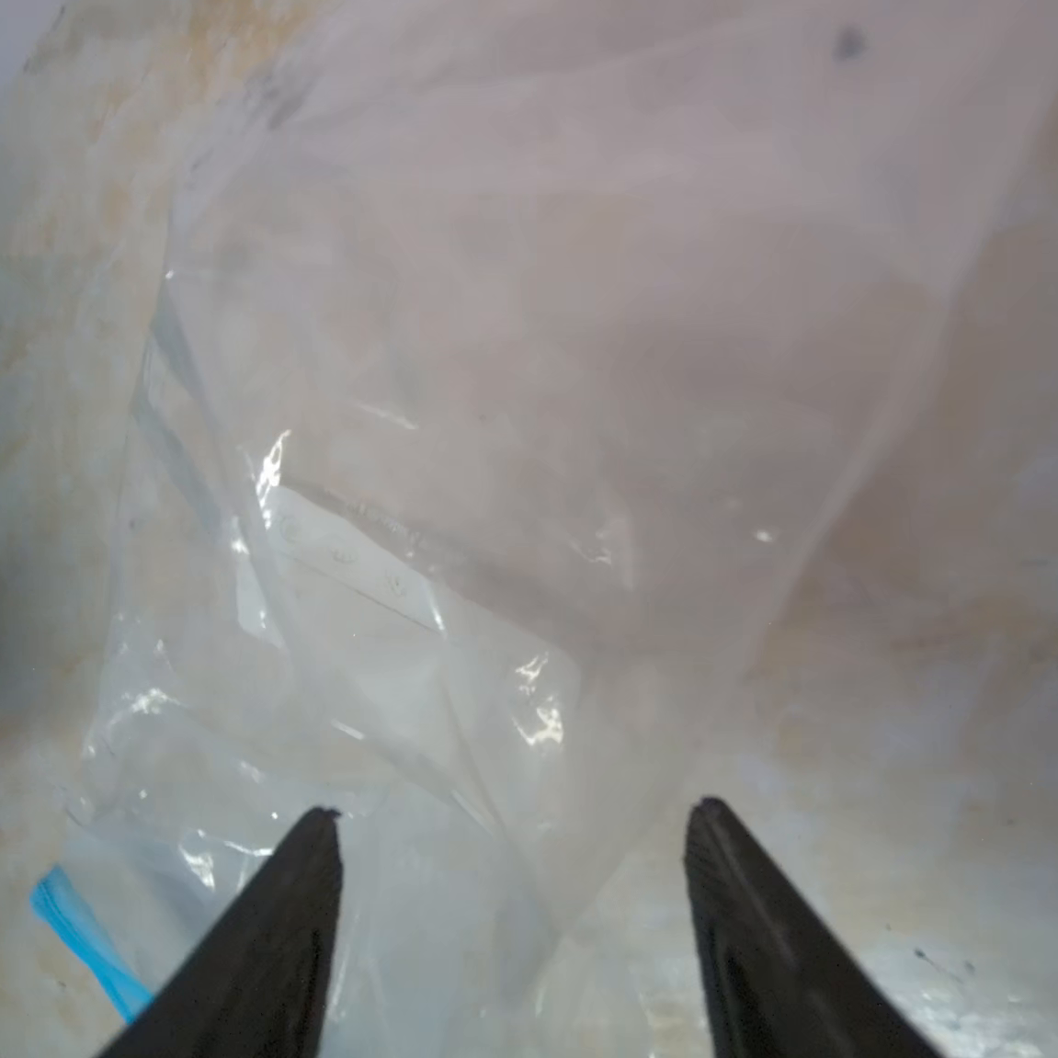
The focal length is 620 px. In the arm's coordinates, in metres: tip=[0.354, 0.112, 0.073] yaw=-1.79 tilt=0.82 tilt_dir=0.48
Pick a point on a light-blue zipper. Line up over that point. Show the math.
Light-blue zipper: at (55, 898)
Spot straight below the gripper: (651, 743)
Error right in the image ~ -0.296 m
Error up in the image ~ -0.106 m
Image right, in the arm's axes = (cos(yaw), sin(yaw)) = (cos(-1.79), sin(-1.79)) = (-0.217, -0.976)
Image up, in the arm's axes = (-sin(yaw), cos(yaw)) = (0.976, -0.217)
Move = error right * image right + error up * image up = -0.296 * (-0.217, -0.976) + (-0.106) * (0.976, -0.217) = (-0.039, 0.312) m
Goal = tip + move = (0.354, 0.112) + (-0.039, 0.312) = (0.315, 0.424) m
Length of the move = sqrt((-0.039)**2 + 0.312**2) = 0.314 m
Already lined up (within 0.02 m)? 0.314 >= 0.02, so no
